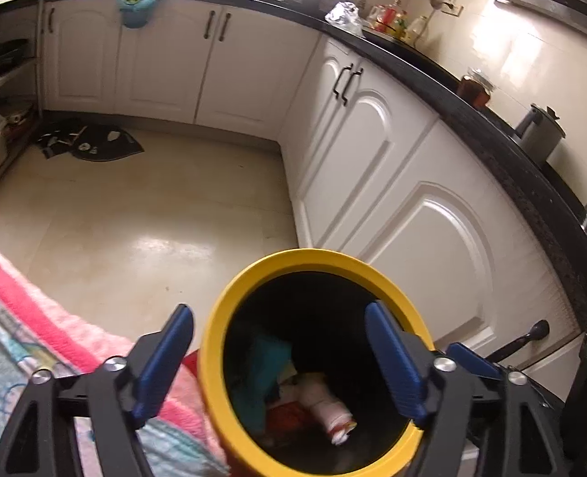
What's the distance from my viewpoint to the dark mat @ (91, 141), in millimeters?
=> About 977 mm from the camera.
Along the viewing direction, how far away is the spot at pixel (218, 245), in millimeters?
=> 938 mm, roughly.
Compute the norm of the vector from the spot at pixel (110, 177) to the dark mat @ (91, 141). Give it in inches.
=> Looks like 11.0 in.
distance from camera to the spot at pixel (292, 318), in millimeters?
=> 386 mm or so.
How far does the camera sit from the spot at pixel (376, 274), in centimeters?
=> Its depth is about 34.6 cm.
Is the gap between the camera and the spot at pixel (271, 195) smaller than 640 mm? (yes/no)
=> No.
